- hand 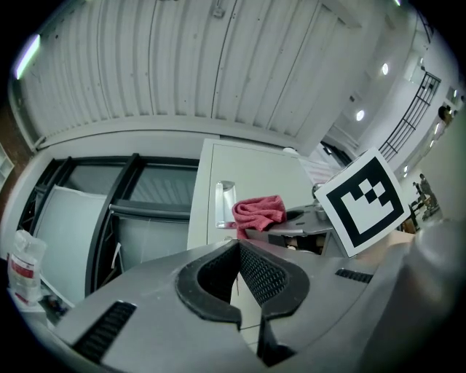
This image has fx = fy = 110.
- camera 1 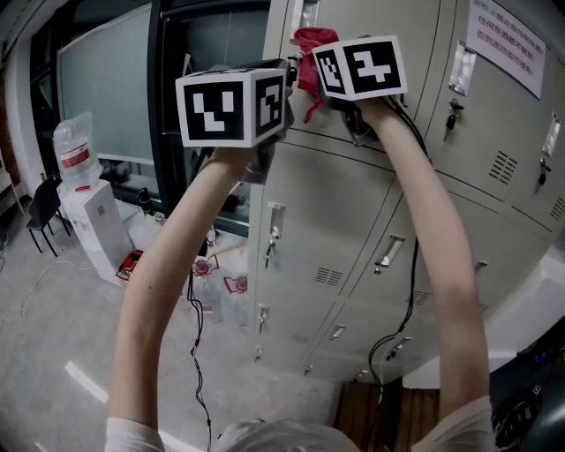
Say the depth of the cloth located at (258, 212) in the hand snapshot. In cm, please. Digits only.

14.1

